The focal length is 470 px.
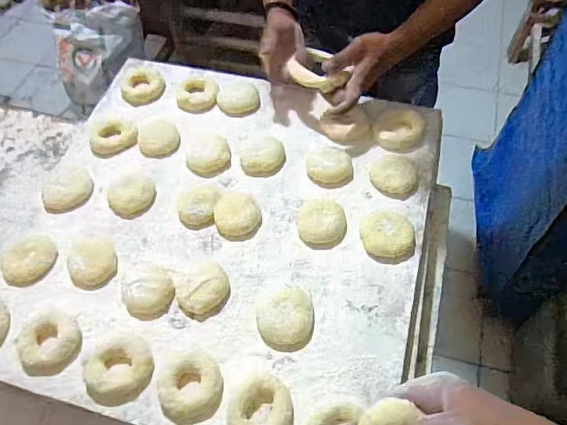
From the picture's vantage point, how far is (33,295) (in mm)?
644

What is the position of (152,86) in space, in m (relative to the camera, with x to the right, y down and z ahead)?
(-0.240, -0.230, 0.865)

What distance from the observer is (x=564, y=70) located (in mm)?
1240

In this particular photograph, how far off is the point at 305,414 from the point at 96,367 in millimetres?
257

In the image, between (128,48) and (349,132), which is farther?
(128,48)

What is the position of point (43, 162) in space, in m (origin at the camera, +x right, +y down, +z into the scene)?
(-0.463, -0.096, 0.915)

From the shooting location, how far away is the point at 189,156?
764 millimetres

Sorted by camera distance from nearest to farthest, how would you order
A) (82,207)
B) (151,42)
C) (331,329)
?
(331,329)
(82,207)
(151,42)

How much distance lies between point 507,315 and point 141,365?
1.110 meters

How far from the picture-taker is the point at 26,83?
8.042 ft

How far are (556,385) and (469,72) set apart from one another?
156.5 cm

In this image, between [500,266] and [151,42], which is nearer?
[500,266]

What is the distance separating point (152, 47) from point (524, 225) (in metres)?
1.623

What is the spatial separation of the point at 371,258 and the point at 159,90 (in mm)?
496

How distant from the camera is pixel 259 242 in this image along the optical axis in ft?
2.195

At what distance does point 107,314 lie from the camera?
62.6cm

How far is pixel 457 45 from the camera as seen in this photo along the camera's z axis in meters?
2.444

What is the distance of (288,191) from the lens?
71.9cm

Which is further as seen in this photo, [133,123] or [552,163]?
[552,163]

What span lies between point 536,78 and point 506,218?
47.2 cm

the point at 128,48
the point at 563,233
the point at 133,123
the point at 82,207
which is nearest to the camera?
the point at 82,207

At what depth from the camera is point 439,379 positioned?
0.399 meters

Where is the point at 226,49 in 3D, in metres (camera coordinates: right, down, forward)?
(-0.245, -0.704, 2.042)
